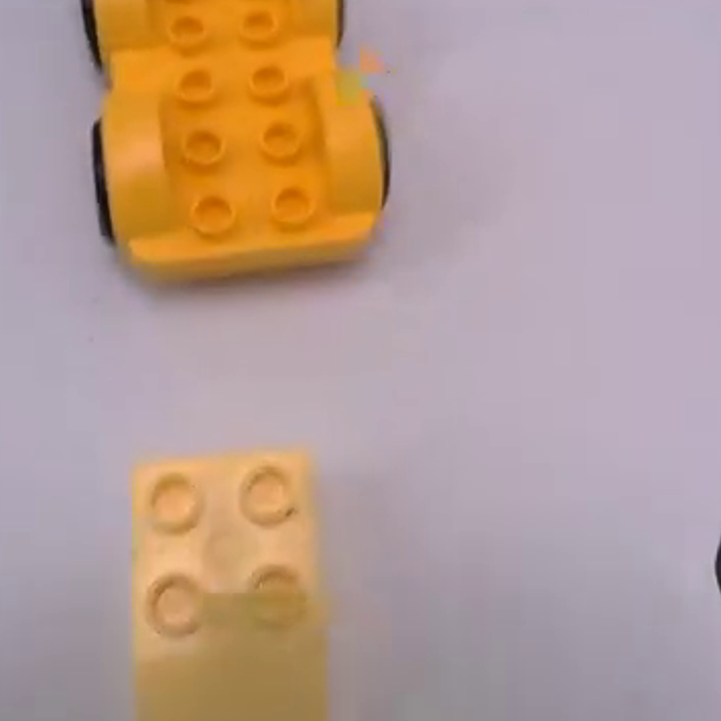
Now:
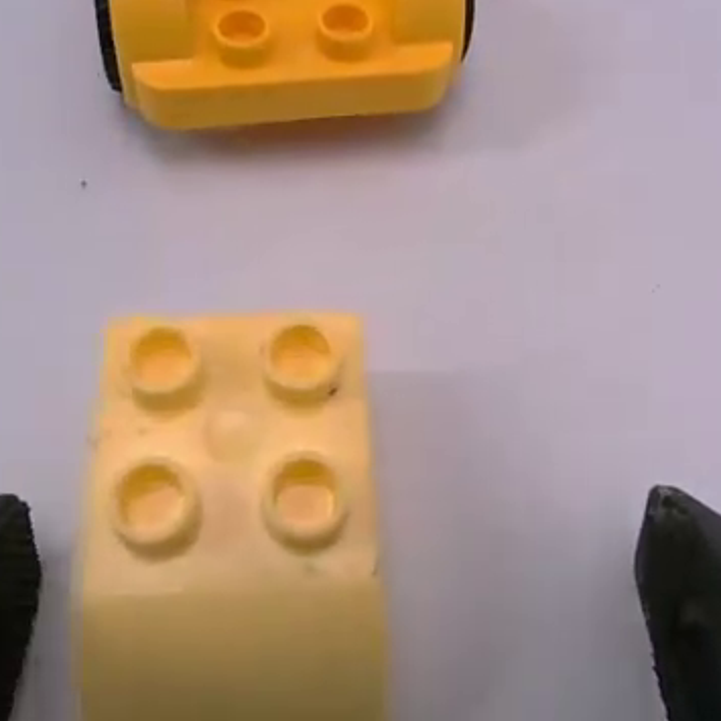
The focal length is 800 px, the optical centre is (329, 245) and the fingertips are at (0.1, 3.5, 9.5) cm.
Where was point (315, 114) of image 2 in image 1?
[270, 266]
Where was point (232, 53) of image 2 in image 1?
[206, 234]
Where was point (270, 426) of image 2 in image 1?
[249, 543]
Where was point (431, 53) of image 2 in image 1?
[358, 222]
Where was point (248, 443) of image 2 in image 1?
[234, 557]
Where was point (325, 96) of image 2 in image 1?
[279, 256]
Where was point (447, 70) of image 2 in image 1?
[371, 229]
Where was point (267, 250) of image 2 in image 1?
[233, 368]
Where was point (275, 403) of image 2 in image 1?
[251, 525]
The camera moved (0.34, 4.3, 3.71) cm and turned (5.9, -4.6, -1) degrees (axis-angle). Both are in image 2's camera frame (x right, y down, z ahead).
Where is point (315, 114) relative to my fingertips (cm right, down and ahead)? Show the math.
Same point in image 1: (270, 266)
Lens distortion: small
Corrected for the turn = (270, 266) rotated by (-5.9, 4.6, 1) degrees = (333, 348)
Shift in y = 348 − 114 = 234 px
Pixels from centre = 348 − 245 = 103 px
Depth = (focal length × move down − pixels from centre × move ahead) / shift = (800 × 4.3 − 103 × 3.71) / 234 = (3440 − 382.13) / 234 = 3057.87 / 234 = 13.1 cm
Right of the camera = (x − centre x) × depth / focal length = (315 − 329) × 13.1 / 800 = -0.2 cm
Down from the camera = (y − centre y) × depth / focal length = (114 − 245) × 13.1 / 800 = -2.1 cm
From the fingertips = (right, down, depth) − fingertips = (-0.2, -2.1, 13.1) − (0.1, 3.5, 9.5) = (-0.3, -5.6, 3.6) cm
Between the fingers? no
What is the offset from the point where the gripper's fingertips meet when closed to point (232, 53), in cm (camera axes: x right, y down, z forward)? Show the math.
Same point in image 1: (206, 234)
Lens distortion: small
Corrected for the turn = (206, 234) rotated by (-5.9, 4.6, 1) degrees = (270, 315)
Shift in y = 315 − 53 = 262 px
Pixels from centre = 315 − 245 = 70 px
Depth = (focal length × move down − pixels from centre × move ahead) / shift = (800 × 4.3 − 70 × 3.71) / 262 = (3440 − 259.7) / 262 = 3180.3 / 262 = 12.1 cm
Right of the camera = (x − centre x) × depth / focal length = (232 − 329) × 12.1 / 800 = -1.5 cm
Down from the camera = (y − centre y) × depth / focal length = (53 − 245) × 12.1 / 800 = -2.9 cm
From the fingertips = (right, down, depth) − fingertips = (-1.5, -2.9, 12.1) − (0.1, 3.5, 9.5) = (-1.6, -6.4, 2.6) cm
Between the fingers? no
